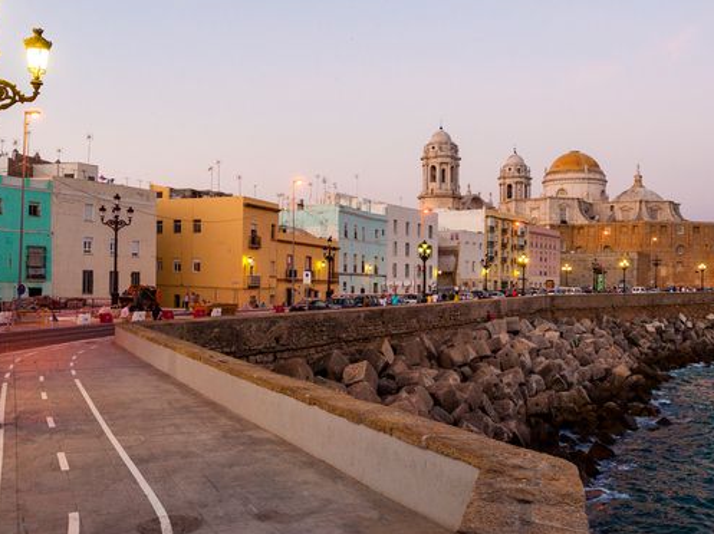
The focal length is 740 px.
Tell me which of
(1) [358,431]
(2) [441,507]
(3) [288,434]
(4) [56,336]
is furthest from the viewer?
(4) [56,336]

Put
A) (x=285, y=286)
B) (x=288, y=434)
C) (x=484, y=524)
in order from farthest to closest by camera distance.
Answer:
(x=285, y=286), (x=288, y=434), (x=484, y=524)

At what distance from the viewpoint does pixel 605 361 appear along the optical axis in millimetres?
40355

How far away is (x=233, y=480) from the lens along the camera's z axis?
9665 mm

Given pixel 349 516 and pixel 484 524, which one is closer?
pixel 484 524

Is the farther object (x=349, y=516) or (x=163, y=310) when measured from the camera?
(x=163, y=310)

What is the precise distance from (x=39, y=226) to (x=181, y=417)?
4411cm

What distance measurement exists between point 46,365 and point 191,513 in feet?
52.2

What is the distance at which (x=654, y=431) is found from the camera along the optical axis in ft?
96.5

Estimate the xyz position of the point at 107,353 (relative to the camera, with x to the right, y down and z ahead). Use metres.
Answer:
(-8.57, 2.97, 25.55)

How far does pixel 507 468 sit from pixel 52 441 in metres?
7.91

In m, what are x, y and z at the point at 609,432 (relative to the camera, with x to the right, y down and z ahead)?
(9.58, 6.28, 28.11)

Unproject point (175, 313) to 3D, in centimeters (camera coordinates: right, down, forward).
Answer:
(-1283, 330, 5264)

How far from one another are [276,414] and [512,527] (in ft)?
23.1

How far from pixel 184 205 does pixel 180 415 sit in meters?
53.4

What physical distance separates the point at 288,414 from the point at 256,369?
10.8 ft

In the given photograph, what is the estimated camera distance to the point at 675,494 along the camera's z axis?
21.5 meters

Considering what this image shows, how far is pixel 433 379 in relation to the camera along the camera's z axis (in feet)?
89.0

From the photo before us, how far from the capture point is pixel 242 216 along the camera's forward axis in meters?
62.2

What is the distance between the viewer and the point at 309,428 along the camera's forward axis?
11.0 meters

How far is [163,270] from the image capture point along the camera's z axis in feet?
218

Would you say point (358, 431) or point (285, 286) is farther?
point (285, 286)

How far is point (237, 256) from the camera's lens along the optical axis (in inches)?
2450
